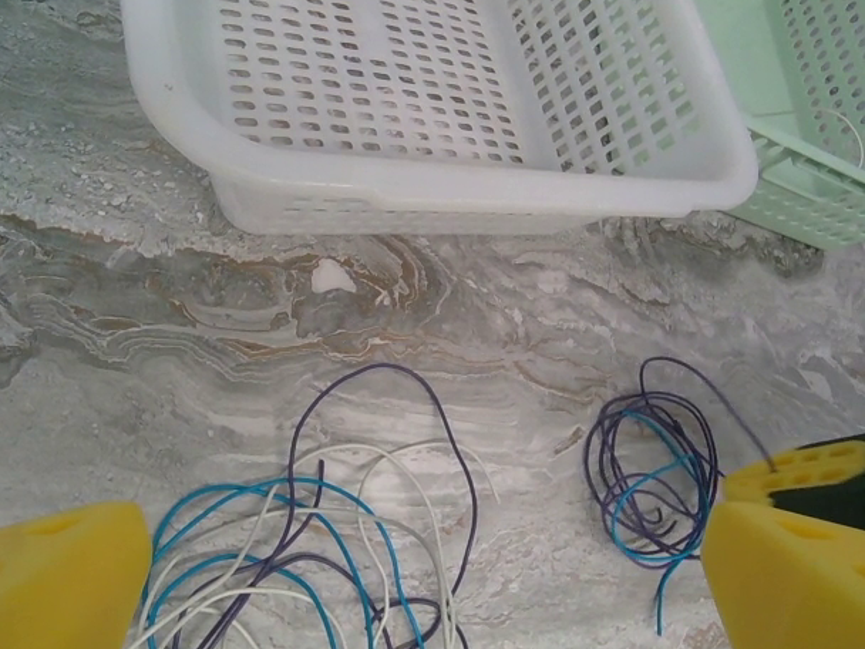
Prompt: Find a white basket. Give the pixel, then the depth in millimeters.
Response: [454, 181], 177 mm

